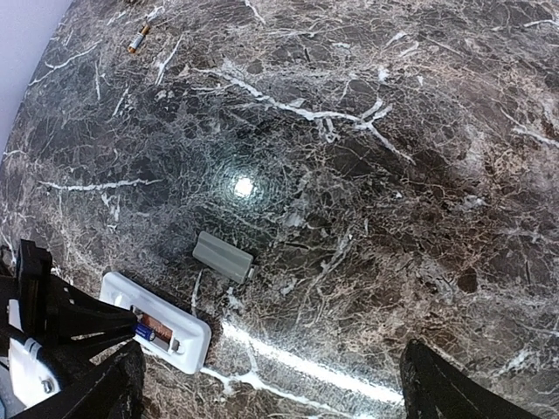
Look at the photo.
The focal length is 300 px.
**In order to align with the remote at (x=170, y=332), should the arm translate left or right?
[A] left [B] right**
A

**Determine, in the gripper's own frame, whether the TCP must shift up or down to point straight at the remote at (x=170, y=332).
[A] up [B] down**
B

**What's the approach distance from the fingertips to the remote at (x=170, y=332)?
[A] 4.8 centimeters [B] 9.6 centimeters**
B

